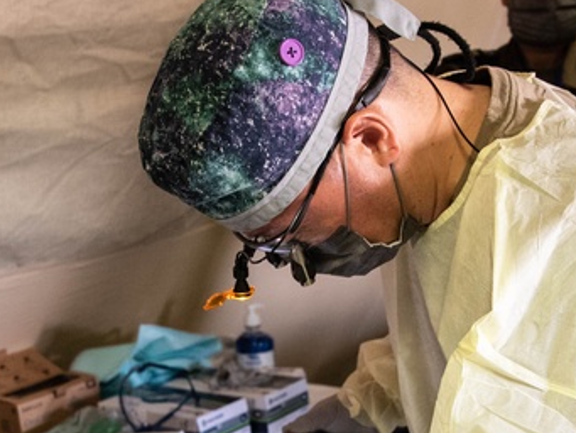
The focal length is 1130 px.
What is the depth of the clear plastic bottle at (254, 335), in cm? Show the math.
Opposite edges: (254, 303), (254, 371)
Physical size ≈ 15.4 cm
Size in the image = 371 - 303 = 68 px
Depth = focal length × physical size / size in the image = 1130 × 15.4 / 68 = 255.9 cm
